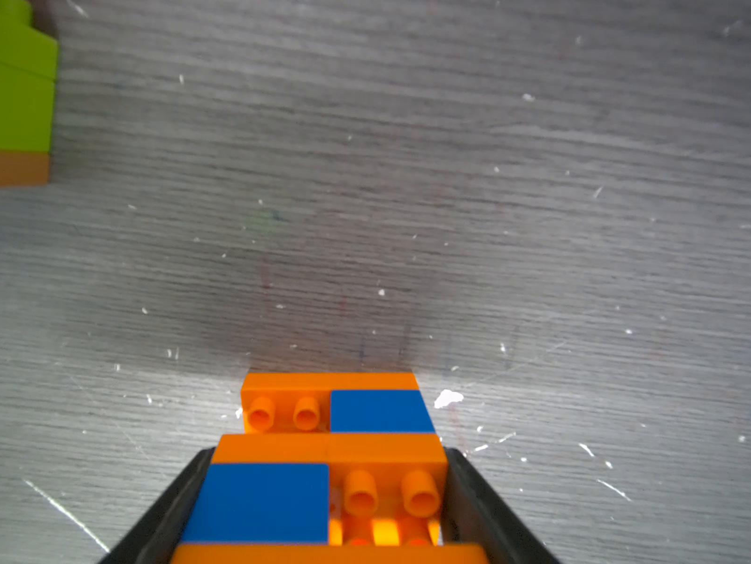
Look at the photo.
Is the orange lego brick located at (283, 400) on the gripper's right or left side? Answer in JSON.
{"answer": "left"}
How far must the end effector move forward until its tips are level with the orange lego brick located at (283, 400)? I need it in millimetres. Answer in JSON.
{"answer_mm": 18}
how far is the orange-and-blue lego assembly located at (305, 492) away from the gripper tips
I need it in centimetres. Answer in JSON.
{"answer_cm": 2.2}
